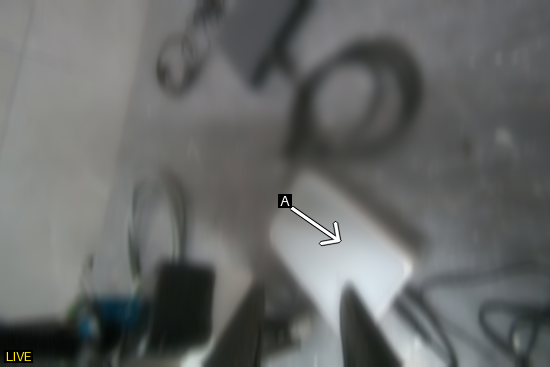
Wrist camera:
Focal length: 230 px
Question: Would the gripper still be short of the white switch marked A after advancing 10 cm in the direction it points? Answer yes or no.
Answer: no

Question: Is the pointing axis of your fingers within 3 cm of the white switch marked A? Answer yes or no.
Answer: no

